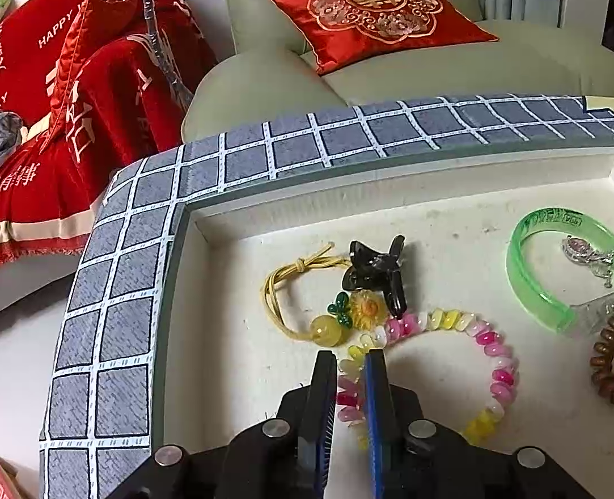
Q1. What's the length of the vector from the point at (509, 423) to the point at (606, 474) (cm)? Number only.
A1. 5.4

Q2. Do you have the small silver charm in sight? Reply YES or NO.
A2. YES

Q3. Based on this photo, what's the distance between the point at (242, 13) and the point at (479, 392) (cm)? Number only.
A3. 104.3

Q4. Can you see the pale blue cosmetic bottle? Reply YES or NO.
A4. NO

